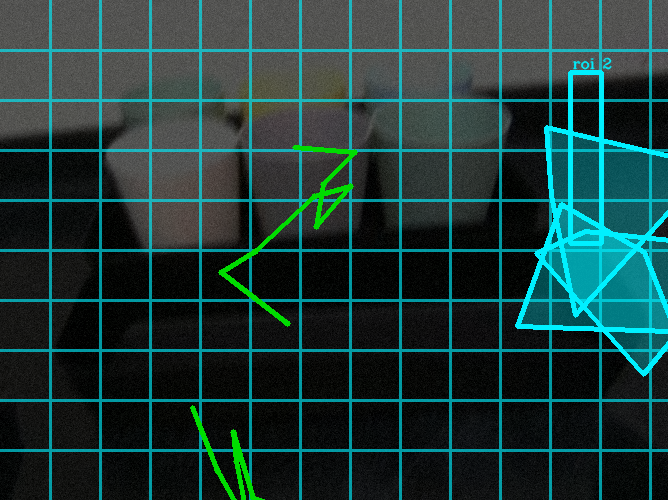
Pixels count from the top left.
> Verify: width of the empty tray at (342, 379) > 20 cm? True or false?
false
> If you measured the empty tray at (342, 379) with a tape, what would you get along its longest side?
roughly 26.7 cm
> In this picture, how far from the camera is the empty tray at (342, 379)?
roughly 26.8 cm
